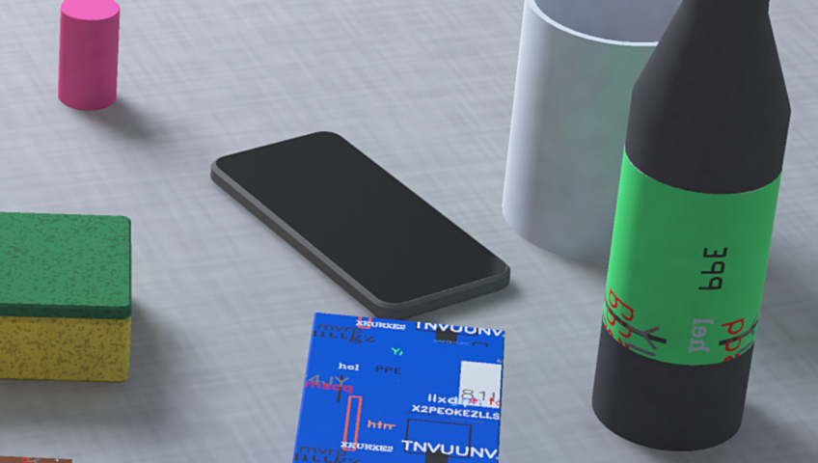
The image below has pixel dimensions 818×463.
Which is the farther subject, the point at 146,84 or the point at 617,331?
the point at 146,84

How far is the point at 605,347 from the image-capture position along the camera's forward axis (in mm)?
1261

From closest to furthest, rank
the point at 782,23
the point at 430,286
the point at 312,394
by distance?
the point at 312,394 → the point at 430,286 → the point at 782,23

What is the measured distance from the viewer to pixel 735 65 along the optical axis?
1.19 m

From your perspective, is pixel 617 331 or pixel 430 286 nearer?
pixel 617 331

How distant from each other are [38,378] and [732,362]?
269 millimetres

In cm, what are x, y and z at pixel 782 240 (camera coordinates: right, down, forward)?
(16.2, 0.4, 141.0)

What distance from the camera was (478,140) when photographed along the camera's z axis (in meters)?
1.47

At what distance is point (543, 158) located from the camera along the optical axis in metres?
1.37

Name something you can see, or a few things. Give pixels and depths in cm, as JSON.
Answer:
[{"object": "cylinder", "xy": [88, 53], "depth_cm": 144.5}]

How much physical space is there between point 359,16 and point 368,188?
0.600ft

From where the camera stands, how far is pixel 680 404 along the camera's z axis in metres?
1.25

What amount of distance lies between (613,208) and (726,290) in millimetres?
149

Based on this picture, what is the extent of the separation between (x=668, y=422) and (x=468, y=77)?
311 mm

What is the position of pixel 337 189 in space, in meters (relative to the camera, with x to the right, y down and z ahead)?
(-0.031, -0.018, 1.400)

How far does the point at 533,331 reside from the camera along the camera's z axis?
1328 millimetres

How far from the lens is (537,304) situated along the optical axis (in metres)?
1.35

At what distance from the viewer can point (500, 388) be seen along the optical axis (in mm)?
1166
